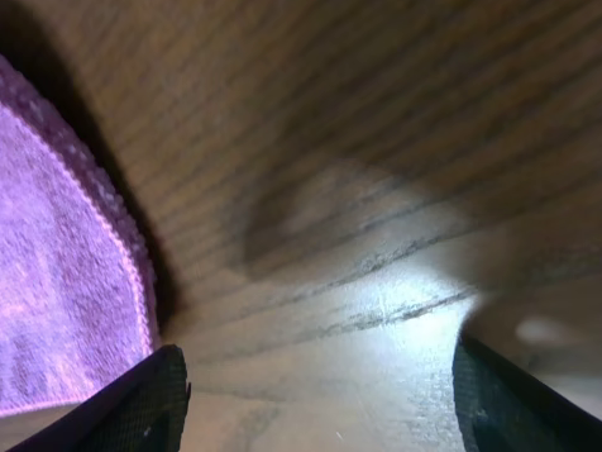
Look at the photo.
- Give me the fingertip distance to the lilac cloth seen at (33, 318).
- Something like 5 in.
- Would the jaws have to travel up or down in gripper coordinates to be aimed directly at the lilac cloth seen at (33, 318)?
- It's down in the gripper's frame.
